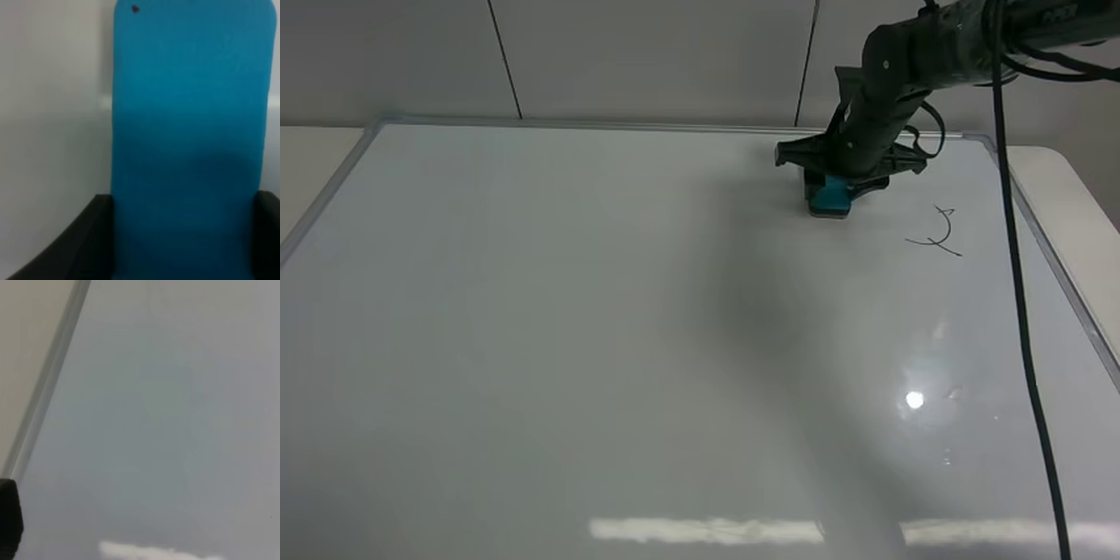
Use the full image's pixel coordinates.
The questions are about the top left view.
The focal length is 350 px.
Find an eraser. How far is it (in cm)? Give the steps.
Pixel: (190, 135)
Edges: (112, 139), (263, 140)
Size in pixels = √((263 − 112)² + (140 − 139)²) = 151 px
Physical size ≈ 4.7 cm
Depth = focal length × physical size / size in pixels = 350 × 4.7 / 151 = 10.9 cm
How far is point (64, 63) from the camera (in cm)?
12.5
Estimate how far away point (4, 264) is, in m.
0.13
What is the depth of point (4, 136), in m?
0.13
